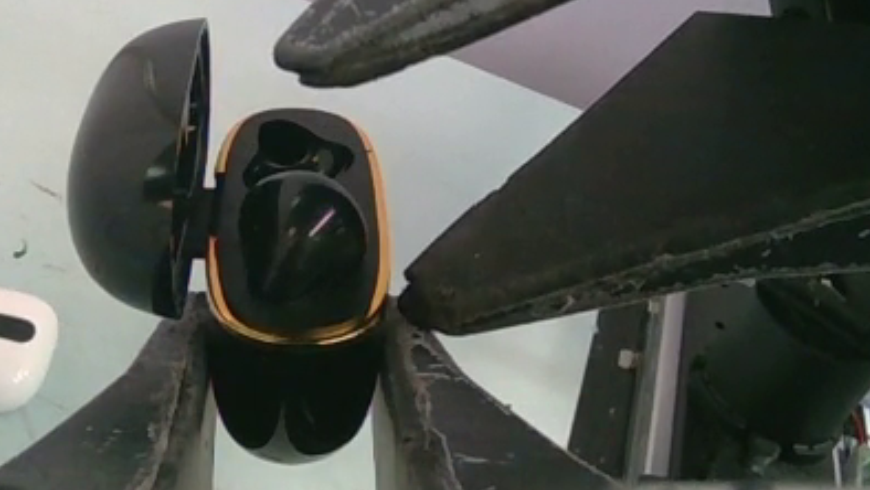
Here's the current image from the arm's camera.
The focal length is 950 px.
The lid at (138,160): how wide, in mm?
Around 16 mm.
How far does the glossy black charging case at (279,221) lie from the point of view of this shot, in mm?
Around 117 mm.
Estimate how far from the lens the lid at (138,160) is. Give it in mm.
Around 106 mm.
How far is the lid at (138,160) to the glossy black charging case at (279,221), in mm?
Around 20 mm.
